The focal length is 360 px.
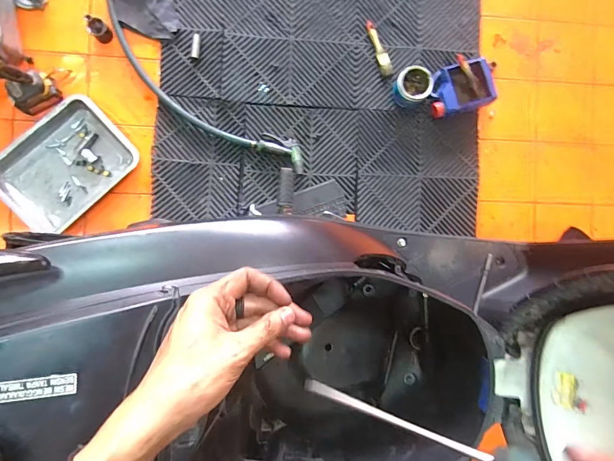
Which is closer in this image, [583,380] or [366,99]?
[583,380]

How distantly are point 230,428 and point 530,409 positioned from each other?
40.3cm

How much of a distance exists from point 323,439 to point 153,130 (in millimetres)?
906

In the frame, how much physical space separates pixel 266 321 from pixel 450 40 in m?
1.147

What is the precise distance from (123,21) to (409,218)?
3.289 feet

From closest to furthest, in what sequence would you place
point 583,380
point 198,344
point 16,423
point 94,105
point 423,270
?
point 198,344, point 16,423, point 583,380, point 423,270, point 94,105

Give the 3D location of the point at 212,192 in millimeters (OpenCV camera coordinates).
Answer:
(-278, -112, 1055)

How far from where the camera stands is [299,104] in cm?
106.9

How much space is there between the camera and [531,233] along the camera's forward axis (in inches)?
43.53

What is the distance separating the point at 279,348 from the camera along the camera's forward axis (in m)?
0.314

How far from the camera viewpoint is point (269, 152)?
1.045 metres

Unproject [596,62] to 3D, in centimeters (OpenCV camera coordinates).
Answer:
(93.4, -54.0, 111.7)

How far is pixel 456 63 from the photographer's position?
1034mm

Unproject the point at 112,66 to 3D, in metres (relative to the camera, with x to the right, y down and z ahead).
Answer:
(-0.550, -0.465, 1.010)

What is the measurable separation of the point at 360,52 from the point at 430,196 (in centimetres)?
48.8

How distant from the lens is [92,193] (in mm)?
1022

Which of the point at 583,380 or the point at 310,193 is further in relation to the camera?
the point at 310,193

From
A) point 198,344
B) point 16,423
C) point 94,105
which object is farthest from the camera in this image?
point 94,105

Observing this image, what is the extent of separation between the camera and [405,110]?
1.066 m

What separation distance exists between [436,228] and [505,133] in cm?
36.2

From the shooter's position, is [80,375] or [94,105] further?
[94,105]

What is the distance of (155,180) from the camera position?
102.8cm

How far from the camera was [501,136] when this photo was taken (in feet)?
3.561
